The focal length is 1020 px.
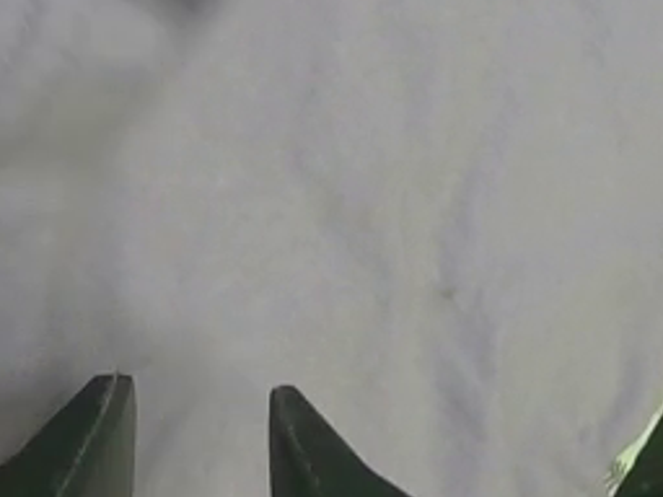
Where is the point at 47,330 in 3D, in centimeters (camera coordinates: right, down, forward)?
(-4.3, 1.2, 15.1)

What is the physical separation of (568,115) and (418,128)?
47mm

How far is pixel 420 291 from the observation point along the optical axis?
0.21 m

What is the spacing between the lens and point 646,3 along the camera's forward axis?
0.772ft

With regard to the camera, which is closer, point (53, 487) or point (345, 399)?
point (53, 487)

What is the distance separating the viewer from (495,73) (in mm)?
207

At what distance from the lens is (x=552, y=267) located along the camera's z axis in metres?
0.24

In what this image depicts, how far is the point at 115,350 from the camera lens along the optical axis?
0.16 metres

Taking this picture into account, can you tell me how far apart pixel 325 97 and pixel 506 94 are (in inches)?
1.94

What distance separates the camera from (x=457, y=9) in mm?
194

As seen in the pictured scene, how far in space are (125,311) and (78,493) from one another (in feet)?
0.22

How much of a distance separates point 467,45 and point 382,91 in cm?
2.3

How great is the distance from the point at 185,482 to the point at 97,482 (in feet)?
0.26

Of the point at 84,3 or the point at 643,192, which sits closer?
the point at 84,3

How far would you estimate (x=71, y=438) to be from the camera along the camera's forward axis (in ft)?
0.37

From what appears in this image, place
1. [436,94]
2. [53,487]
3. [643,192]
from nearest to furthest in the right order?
[53,487]
[436,94]
[643,192]

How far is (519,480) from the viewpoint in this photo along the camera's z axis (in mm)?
256

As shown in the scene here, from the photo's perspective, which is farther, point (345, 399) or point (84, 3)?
point (345, 399)

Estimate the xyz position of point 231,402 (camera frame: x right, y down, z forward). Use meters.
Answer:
(-0.018, 0.028, 0.182)

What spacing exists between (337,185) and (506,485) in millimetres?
105

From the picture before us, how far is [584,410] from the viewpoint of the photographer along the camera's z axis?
26.7 cm

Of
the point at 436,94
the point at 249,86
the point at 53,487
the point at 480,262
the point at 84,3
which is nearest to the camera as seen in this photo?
the point at 53,487

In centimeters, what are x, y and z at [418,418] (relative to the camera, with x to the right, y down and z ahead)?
(1.8, 3.6, 22.0)
